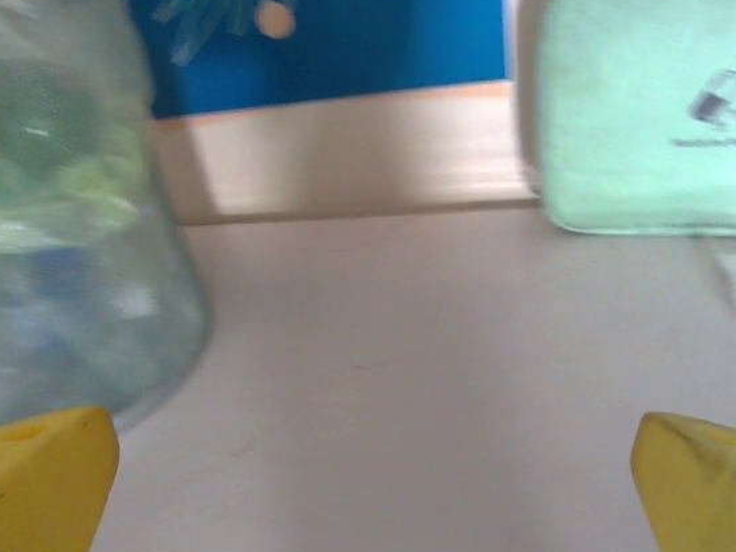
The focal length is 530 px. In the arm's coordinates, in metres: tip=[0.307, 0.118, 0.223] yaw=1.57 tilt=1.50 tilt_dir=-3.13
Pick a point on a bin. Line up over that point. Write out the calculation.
Bin: pixel (36, 209)
Where the gripper would land: below the picture
Offset right in the picture ≈ -0.189 m
Offset up in the picture ≈ 0.190 m
Picture right, in the arm's axes = (cos(yaw), sin(yaw)) = (cos(1.57), sin(1.57)) = (0.001, 1.000)
Picture up, in the arm's axes = (-sin(yaw), cos(yaw)) = (-1.000, 0.001)
Move = offset right × picture right + offset up × picture up = -0.189 × (0.001, 1.000) + 0.190 × (-1.000, 0.001) = (-0.190, -0.189) m
New position = tip + move = (0.307, 0.118) + (-0.190, -0.189) = (0.117, -0.071) m
Length of the move = √((-0.190)² + (-0.189)²) = 0.268 m
Lined up before moving (within 0.02 m)? 0.268 ≥ 0.02, so no
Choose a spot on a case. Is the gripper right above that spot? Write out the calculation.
Case: pixel (673, 101)
Where the gripper would land: below the picture
Offset right in the picture ≈ 0.218 m
Offset up in the picture ≈ 0.336 m
Picture right, in the arm's axes = (cos(yaw), sin(yaw)) = (cos(1.57), sin(1.57)) = (0.001, 1.000)
Picture up, in the arm's axes = (-sin(yaw), cos(yaw)) = (-1.000, 0.001)
Move = offset right × picture right + offset up × picture up = 0.218 × (0.001, 1.000) + 0.336 × (-1.000, 0.001) = (-0.336, 0.218) m
New position = tip + move = (0.307, 0.118) + (-0.336, 0.218) = (-0.029, 0.336) m
Length of the move = √((-0.336)² + 0.218²) = 0.401 m
Lined up (within 0.02 m)? 0.401 ≥ 0.02, so no
